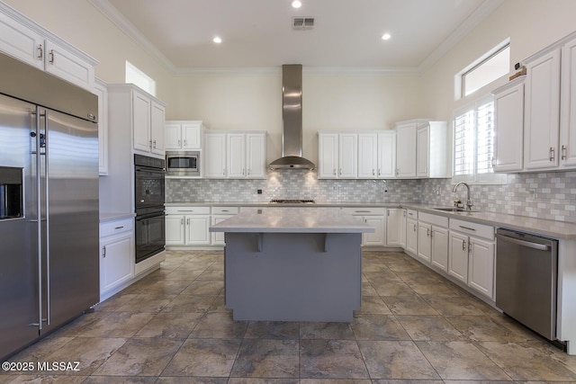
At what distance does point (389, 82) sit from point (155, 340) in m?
5.69

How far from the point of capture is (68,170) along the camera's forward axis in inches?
86.7

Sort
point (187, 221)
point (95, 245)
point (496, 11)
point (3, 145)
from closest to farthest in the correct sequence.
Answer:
point (3, 145) < point (95, 245) < point (496, 11) < point (187, 221)

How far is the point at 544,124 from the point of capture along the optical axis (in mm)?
2279

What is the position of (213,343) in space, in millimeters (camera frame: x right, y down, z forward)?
(-589, 1200, 2082)

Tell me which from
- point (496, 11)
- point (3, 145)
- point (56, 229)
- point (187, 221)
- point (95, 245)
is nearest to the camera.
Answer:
point (3, 145)

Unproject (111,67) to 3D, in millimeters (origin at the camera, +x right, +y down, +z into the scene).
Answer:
(-2420, -1699, 3590)

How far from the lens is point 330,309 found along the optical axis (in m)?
2.40

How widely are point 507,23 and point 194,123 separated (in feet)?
15.7

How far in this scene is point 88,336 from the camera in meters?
2.17

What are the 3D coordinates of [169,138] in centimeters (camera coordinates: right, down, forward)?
(-223, -100, 495)

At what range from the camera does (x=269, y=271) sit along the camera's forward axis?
7.90ft

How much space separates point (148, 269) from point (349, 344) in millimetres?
2831

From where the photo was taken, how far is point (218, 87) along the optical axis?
545 cm

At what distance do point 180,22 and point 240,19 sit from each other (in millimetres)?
884

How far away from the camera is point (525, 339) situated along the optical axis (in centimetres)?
213

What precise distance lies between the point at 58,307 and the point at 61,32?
281 cm

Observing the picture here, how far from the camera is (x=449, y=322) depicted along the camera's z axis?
2.41 metres

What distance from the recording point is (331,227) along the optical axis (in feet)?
6.43

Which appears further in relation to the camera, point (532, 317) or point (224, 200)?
point (224, 200)

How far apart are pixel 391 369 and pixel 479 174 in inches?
119
